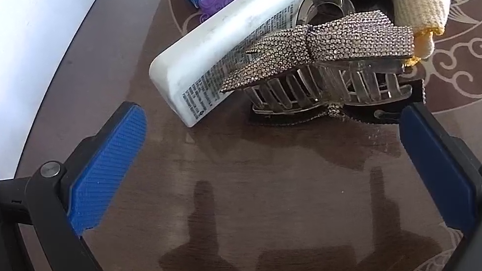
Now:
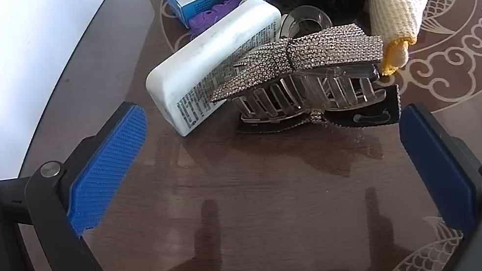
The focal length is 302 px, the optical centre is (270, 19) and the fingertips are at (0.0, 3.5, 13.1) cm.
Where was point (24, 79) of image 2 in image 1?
[24, 62]
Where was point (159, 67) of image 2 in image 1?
[165, 54]
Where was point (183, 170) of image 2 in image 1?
[189, 164]
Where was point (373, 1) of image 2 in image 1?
out of view
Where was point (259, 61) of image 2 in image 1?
[275, 49]
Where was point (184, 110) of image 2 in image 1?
[190, 100]
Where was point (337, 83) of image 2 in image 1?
[360, 77]
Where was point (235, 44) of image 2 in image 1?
[248, 28]
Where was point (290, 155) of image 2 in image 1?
[303, 147]
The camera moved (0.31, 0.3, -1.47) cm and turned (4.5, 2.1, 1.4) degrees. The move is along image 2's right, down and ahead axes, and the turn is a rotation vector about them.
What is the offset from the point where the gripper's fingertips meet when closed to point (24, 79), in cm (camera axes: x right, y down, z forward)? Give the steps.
Match in image 1: (24, 62)
Lens distortion: too large to triangulate
Depth by eye ≈ 16.1 cm
Right of the camera ≈ -17.7 cm
Down from the camera ≈ 4.3 cm
Offset = (right, down, depth) - fingertips = (-17.7, 4.3, 16.1) - (0.0, 3.5, 13.1) = (-17.7, 0.8, 3.0) cm
Is that point where the fingertips would close? no
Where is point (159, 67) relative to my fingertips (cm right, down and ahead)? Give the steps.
Match in image 1: (165, 54)
Lens distortion: too large to triangulate
Depth by eye ≈ 13.6 cm
Right of the camera ≈ -5.3 cm
Down from the camera ≈ 2.3 cm
Offset = (right, down, depth) - fingertips = (-5.3, 2.3, 13.6) - (0.0, 3.5, 13.1) = (-5.3, -1.2, 0.5) cm
Is that point where the fingertips would close? no
